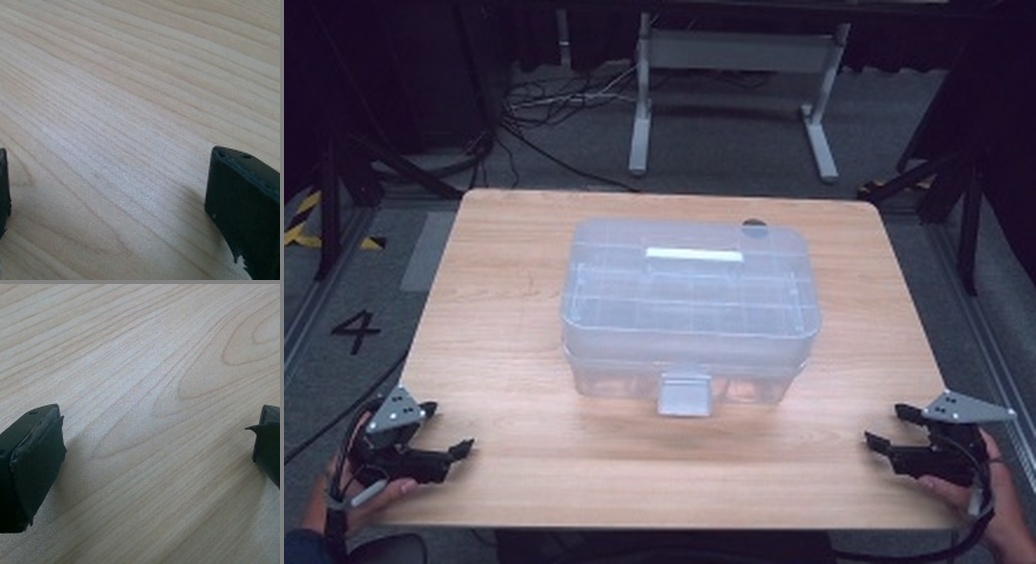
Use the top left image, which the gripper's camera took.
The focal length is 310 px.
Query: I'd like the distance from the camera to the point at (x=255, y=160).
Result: approximately 8.7 centimeters
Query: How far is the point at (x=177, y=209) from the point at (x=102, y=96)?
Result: approximately 5.5 centimeters
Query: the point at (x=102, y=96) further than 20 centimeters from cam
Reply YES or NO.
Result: NO
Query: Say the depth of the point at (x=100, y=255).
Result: approximately 9.9 centimeters
